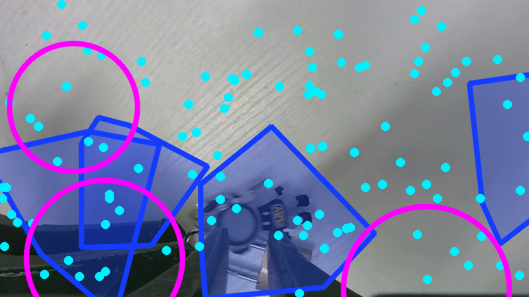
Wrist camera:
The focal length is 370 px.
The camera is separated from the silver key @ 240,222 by 8 inches.
